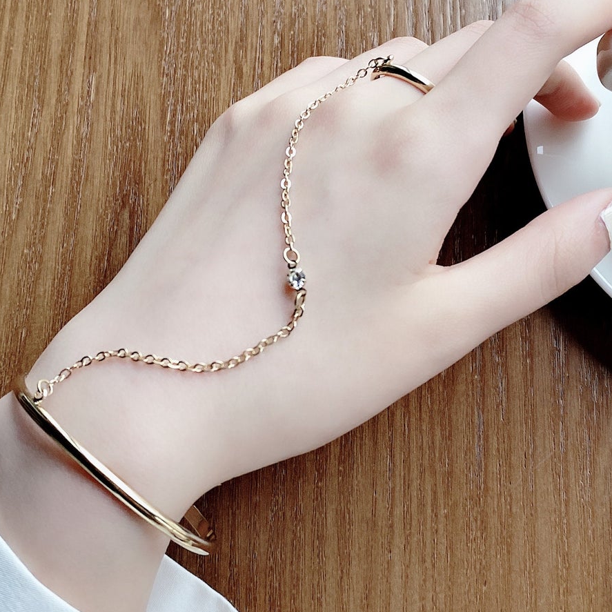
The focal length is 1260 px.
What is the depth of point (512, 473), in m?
0.334
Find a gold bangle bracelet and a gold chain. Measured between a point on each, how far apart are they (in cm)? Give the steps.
Gold bangle bracelet: at (116, 485), depth ≈ 28.8 cm
Gold chain: at (287, 255), depth ≈ 30.6 cm
Difference in the image plane ≈ 6.5 cm
Depth difference = 30.6 - 28.8 = 1.8 cm
Distance = sqrt(difference in the image plane^2 + depth difference^2) = sqrt(6.5^2 + 1.8^2) = 6.7 cm
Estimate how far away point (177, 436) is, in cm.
29.7
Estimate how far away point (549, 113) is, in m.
0.336
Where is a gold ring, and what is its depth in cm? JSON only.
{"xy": [403, 76], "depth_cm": 32.4}
